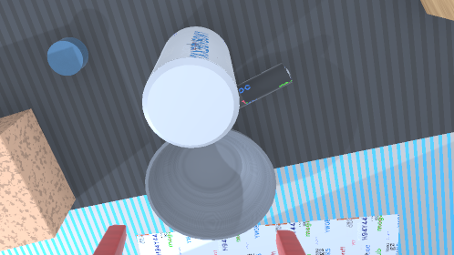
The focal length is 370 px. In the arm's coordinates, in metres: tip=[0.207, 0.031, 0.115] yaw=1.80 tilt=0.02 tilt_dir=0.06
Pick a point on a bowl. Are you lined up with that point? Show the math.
Bowl: pixel (211, 187)
Spot straight below the gripper: (204, 106)
Error right in the image: about 0.010 m
Error up in the image: about -0.143 m
Image right, in the arm's axes = (cos(yaw), sin(yaw)) = (cos(1.80), sin(1.80)) = (-0.227, 0.974)
Image up, in the arm's axes = (-sin(yaw), cos(yaw)) = (-0.974, -0.227)
Move = error right * image right + error up * image up = 0.010 * (-0.227, 0.974) + (-0.143) * (-0.974, -0.227) = (0.137, 0.042) m
New position = tip + move = (0.207, 0.031) + (0.137, 0.042) = (0.344, 0.073) m
Distance to move = sqrt(0.137^2 + 0.042^2) = 0.143 m
Lined up (within 0.02 m)? 0.143 >= 0.02, so no
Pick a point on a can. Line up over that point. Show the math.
Can: pixel (192, 89)
Spot straight below the gripper: (204, 106)
Error right in the image: about -0.008 m
Error up in the image: about 0.011 m
Image right, in the arm's axes = (cos(yaw), sin(yaw)) = (cos(1.80), sin(1.80)) = (-0.227, 0.974)
Image up, in the arm's axes = (-sin(yaw), cos(yaw)) = (-0.974, -0.227)
Move = error right * image right + error up * image up = -0.008 * (-0.227, 0.974) + 0.011 * (-0.974, -0.227) = (-0.009, -0.010) m
New position = tip + move = (0.207, 0.031) + (-0.009, -0.010) = (0.198, 0.021) m
Distance to move = sqrt((-0.009)^2 + (-0.010)^2) = 0.013 m
Already lined up (within 0.02 m)? 0.013 < 0.02, so yes
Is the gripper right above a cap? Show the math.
Cap: pixel (67, 56)
Spot straight below the gripper: (204, 106)
Error right in the image: about -0.129 m
Error up in the image: about 0.005 m
Image right, in the arm's axes = (cos(yaw), sin(yaw)) = (cos(1.80), sin(1.80)) = (-0.227, 0.974)
Image up, in the arm's axes = (-sin(yaw), cos(yaw)) = (-0.974, -0.227)
Move = error right * image right + error up * image up = -0.129 * (-0.227, 0.974) + 0.005 * (-0.974, -0.227) = (0.024, -0.127) m
New position = tip + move = (0.207, 0.031) + (0.024, -0.127) = (0.231, -0.096) m
Distance to move = sqrt(0.024^2 + (-0.127)^2) = 0.129 m
Lined up (within 0.02 m)? 0.129 >= 0.02, so no
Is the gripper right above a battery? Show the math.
Battery: pixel (263, 84)
Spot straight below the gripper: (204, 106)
Error right in the image: about 0.055 m
Error up in the image: about -0.018 m, after correcting for the viewing angle (in raw pixels, the point is above the landing spot)
Image right, in the arm's axes = (cos(yaw), sin(yaw)) = (cos(1.80), sin(1.80)) = (-0.227, 0.974)
Image up, in the arm's axes = (-sin(yaw), cos(yaw)) = (-0.974, -0.227)
Move = error right * image right + error up * image up = 0.055 * (-0.227, 0.974) + (-0.018) * (-0.974, -0.227) = (0.005, 0.058) m
New position = tip + move = (0.207, 0.031) + (0.005, 0.058) = (0.212, 0.089) m
Distance to move = sqrt(0.005^2 + 0.058^2) = 0.058 m
Lined up (within 0.02 m)? 0.058 >= 0.02, so no
